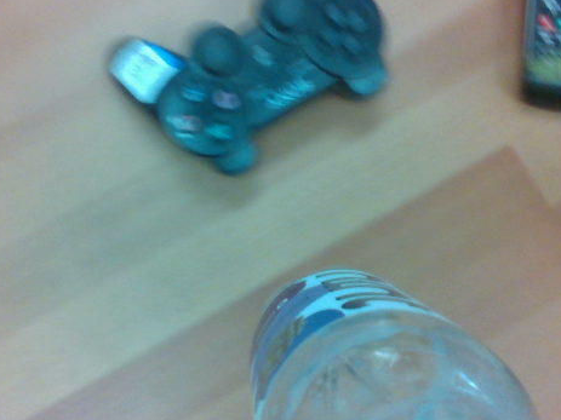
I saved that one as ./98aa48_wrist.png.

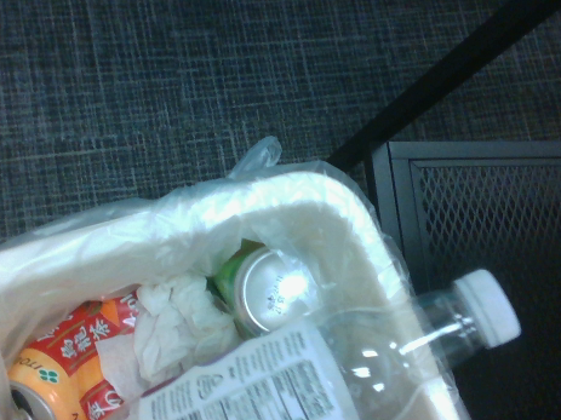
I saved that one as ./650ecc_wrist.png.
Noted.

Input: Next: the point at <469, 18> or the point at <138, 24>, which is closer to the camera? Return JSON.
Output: {"estimate": "point at <138, 24>"}
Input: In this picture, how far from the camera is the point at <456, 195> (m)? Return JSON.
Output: {"estimate_m": 0.659}
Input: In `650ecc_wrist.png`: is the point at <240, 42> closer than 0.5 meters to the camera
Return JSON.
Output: {"estimate": false}
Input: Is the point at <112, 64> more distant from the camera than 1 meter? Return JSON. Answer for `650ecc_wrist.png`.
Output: {"estimate": false}
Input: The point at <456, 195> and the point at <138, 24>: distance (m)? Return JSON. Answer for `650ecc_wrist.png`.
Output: {"estimate_m": 0.349}
